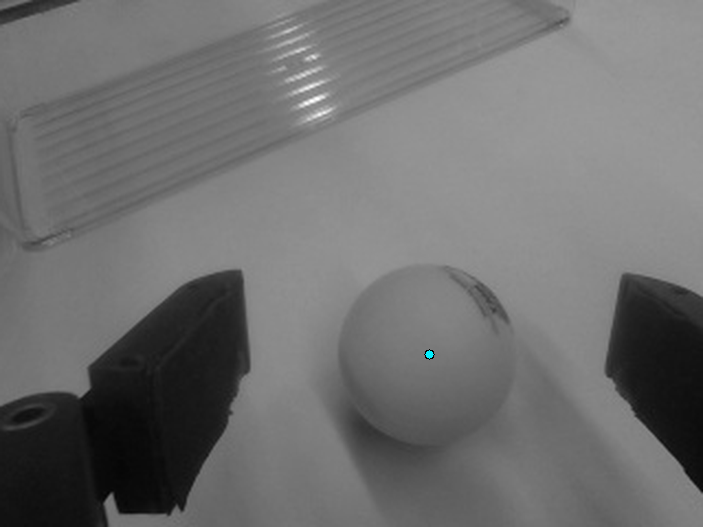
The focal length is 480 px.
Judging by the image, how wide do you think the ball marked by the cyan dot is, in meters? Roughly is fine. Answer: ~0.04m
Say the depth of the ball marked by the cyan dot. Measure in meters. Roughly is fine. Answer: ~0.09m
